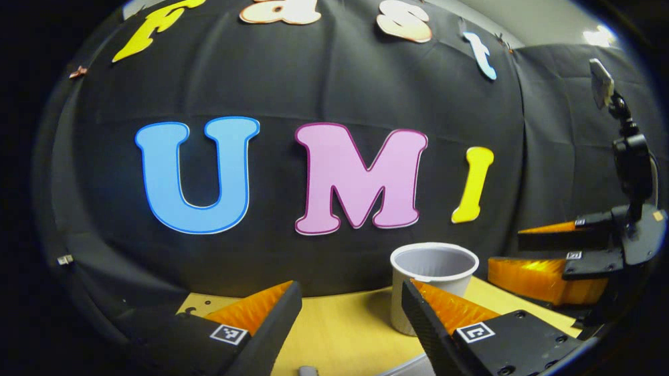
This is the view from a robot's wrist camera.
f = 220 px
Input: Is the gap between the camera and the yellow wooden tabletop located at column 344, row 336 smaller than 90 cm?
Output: Yes.
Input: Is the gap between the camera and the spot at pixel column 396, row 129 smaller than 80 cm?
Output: Yes.
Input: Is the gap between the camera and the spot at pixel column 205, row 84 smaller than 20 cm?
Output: No.
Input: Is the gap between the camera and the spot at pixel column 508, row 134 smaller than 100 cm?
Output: Yes.
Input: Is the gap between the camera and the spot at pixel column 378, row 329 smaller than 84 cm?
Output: Yes.
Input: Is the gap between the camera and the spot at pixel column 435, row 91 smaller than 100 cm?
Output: Yes.
